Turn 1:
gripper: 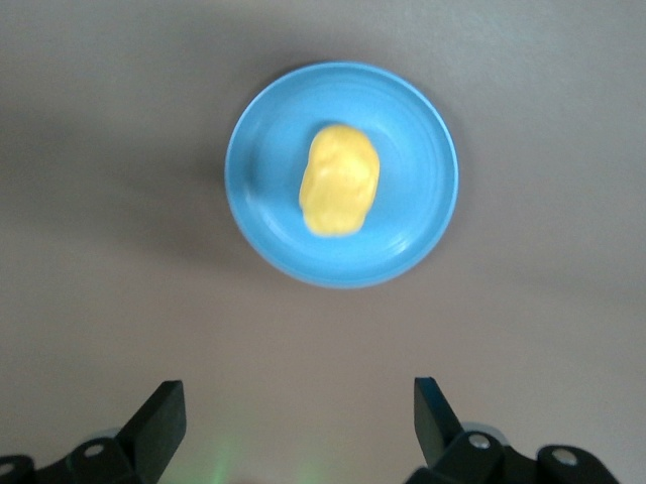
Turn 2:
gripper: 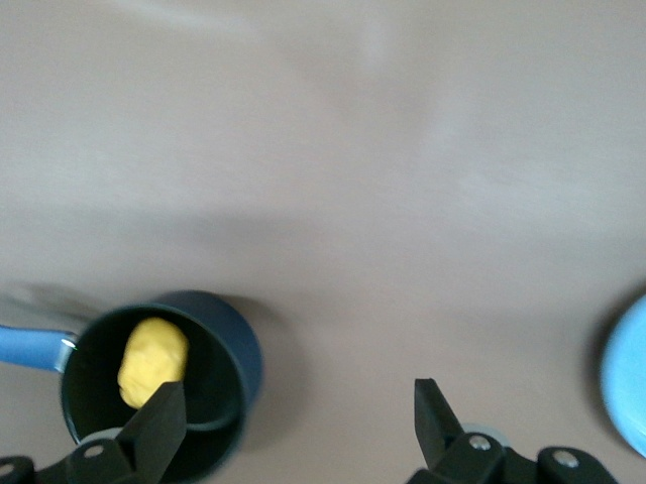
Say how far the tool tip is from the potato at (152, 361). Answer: ~25.6 cm
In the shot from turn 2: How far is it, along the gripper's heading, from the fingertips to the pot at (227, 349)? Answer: ~15.2 cm
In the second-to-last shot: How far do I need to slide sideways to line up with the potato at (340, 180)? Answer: 2.3 cm to the right
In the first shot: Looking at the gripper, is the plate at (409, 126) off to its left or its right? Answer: Right
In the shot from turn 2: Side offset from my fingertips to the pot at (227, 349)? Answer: 6.8 cm to the left
